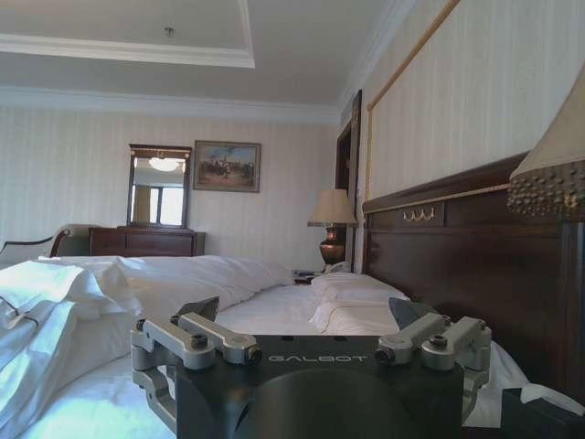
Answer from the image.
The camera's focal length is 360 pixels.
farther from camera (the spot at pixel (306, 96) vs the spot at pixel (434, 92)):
the spot at pixel (306, 96)
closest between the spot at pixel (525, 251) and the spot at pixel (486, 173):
the spot at pixel (525, 251)
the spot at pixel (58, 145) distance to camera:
418 cm
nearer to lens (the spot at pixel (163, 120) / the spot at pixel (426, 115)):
the spot at pixel (426, 115)
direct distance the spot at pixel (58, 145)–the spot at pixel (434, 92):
424 cm
